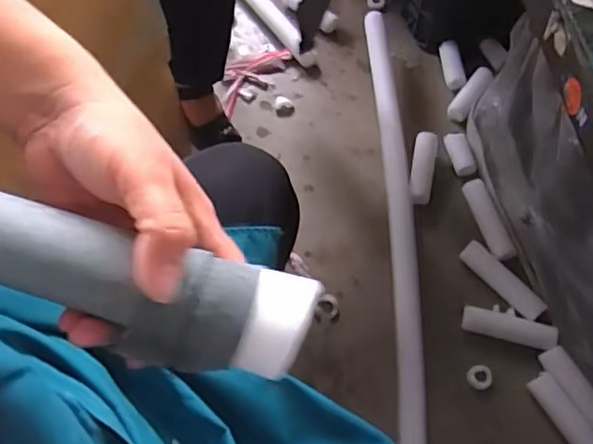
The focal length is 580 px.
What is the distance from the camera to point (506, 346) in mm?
1017

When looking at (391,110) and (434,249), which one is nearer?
(434,249)

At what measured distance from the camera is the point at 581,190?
866 mm

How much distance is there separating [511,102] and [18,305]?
0.975 meters

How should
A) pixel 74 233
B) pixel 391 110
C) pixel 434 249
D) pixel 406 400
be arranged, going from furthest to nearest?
pixel 391 110
pixel 434 249
pixel 406 400
pixel 74 233

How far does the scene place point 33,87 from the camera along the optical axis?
0.269m

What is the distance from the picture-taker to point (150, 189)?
0.240 meters

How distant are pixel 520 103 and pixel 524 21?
0.492ft

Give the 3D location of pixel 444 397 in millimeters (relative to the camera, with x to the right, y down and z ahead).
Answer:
(260, 309, 1009)

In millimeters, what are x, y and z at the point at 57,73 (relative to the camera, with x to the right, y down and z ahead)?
(-109, -68, 269)

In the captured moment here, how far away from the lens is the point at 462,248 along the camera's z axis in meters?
1.102

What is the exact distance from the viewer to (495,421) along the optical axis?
977 mm

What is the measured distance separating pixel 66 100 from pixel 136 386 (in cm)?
24.4

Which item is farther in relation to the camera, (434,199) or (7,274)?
(434,199)

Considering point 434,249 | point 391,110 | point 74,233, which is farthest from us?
point 391,110

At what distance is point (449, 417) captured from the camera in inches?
39.27

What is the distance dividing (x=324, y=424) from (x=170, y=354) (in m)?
0.282

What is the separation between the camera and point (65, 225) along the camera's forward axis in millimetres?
250

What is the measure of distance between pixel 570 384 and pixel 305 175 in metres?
0.640

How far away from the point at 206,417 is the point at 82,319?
0.208m

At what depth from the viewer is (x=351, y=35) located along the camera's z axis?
1.357 meters

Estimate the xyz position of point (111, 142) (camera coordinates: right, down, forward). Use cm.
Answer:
(-7.9, -3.4, 25.1)

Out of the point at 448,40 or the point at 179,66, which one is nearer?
the point at 179,66
